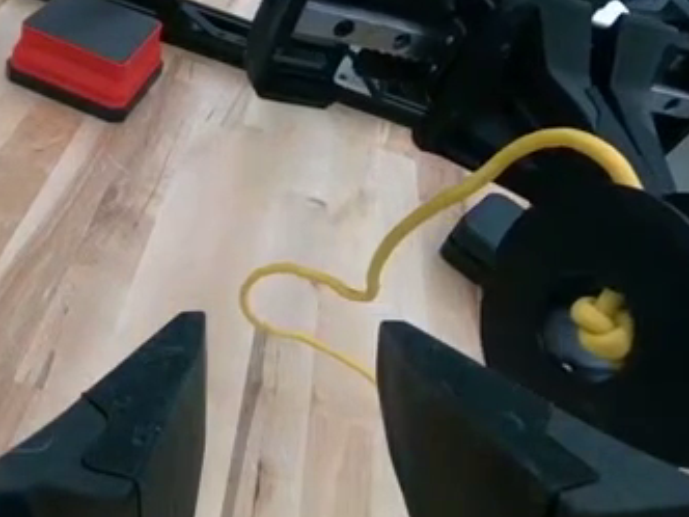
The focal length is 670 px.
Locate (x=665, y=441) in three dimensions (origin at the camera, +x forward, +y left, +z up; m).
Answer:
(0.148, -0.063, -0.036)

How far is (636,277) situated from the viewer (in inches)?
6.13

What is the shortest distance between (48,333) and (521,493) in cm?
37.9

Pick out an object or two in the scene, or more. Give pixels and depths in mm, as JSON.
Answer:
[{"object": "yellow knot", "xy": [596, 329], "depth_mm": 160}]

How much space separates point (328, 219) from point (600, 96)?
1.254ft

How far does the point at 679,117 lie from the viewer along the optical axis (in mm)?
278

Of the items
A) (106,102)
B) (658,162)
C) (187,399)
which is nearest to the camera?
(187,399)

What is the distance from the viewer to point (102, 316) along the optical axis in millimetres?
416

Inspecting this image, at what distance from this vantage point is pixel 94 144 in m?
0.522

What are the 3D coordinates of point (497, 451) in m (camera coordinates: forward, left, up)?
(0.073, -0.015, -0.020)

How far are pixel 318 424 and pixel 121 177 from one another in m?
0.243

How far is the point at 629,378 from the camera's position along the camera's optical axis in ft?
0.509

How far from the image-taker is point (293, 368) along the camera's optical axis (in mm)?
453

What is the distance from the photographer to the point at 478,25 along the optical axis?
0.205 metres

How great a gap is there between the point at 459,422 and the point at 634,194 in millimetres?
98

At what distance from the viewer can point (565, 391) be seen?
17.0 centimetres

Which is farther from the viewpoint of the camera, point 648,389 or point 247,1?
point 247,1

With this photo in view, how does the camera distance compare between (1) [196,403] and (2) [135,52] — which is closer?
(1) [196,403]
